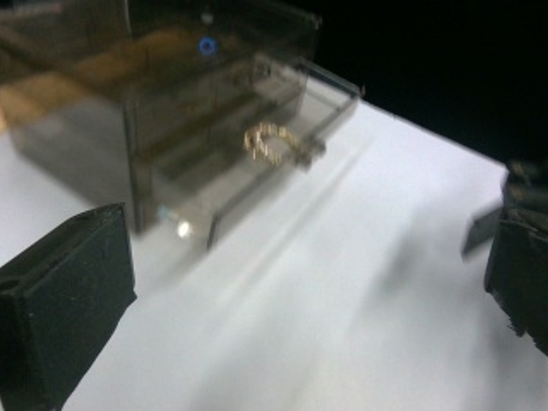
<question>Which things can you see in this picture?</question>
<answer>I can see a clear box with an open drawer, a gold-coloured chain, a small blue ring-shaped thing, a small shiny item, and dark gripper fingers at the edges.</answer>
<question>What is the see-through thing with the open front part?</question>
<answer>It looks like a clear box with a drawer pulled out.</answer>
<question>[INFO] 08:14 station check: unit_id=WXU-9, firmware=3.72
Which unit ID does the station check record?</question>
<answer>The unit ID recorded is WXU-9.</answer>
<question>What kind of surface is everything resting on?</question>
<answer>A plain white surface</answer>
<question>pixel (41,213) vs pixel (206,221), which is further away</question>
<answer>Of pixel (41,213) and pixel (206,221), the one farther from the camera is pixel (41,213).</answer>
